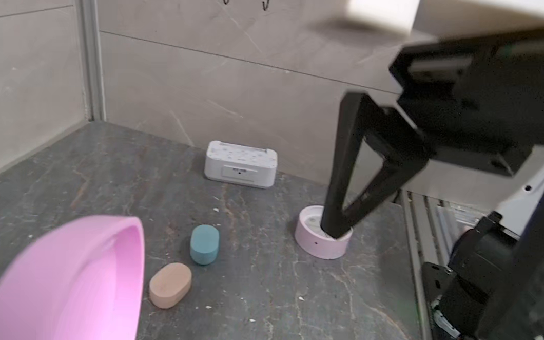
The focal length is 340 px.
> Where along the depth axis is the point at (264, 229), counting from the camera? Roughly is fine. Don't use digits.
Fifty-seven centimetres
> Where along the depth axis is the point at (170, 64), counting from the camera? Roughly is fine. Don't use digits.
Seventy-seven centimetres
> Where along the depth axis is the point at (63, 33), counting from the camera? Roughly is fine. Don't use digits.
Sixty-nine centimetres
> Where along the depth axis is the point at (137, 41), counting from the camera? Roughly is fine. Don't use digits.
Seventy-six centimetres
> Where along the depth axis is the point at (68, 204), counting from the camera? Roughly is fine. Don't use digits.
Fifty-two centimetres
